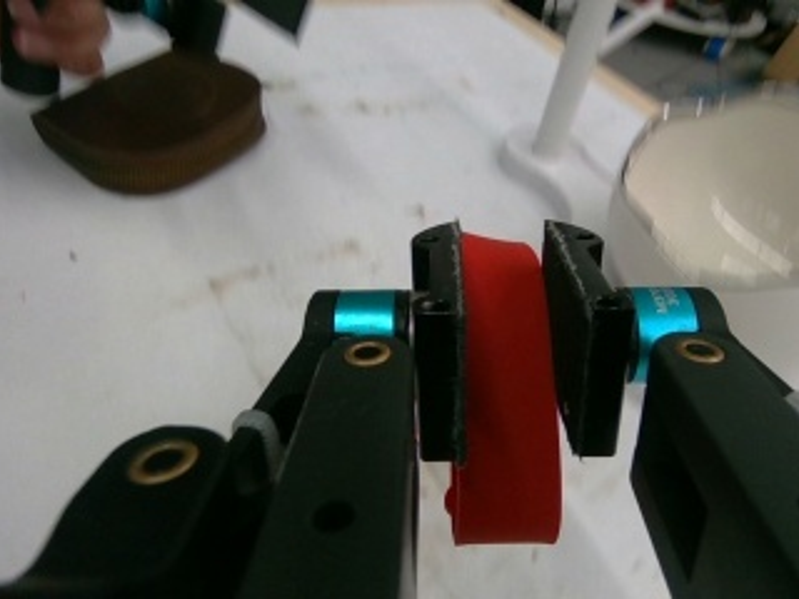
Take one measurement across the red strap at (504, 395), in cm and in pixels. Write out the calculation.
Physical size ≈ 5.8 cm
Endpoints: (504, 243), (504, 542)
Size in the image = 542 - 243 = 299 px
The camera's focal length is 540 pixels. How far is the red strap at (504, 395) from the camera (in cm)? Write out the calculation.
Distance from the camera = focal length · physical size / size in the image = 540 · 5.8 / 299 = 10.5 cm
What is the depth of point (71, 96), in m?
0.287
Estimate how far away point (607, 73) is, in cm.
51.4
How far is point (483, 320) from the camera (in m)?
0.102
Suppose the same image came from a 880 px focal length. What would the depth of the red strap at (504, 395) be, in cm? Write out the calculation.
Distance from the camera = focal length · physical size / size in the image = 880 · 5.8 / 299 = 17.1 cm
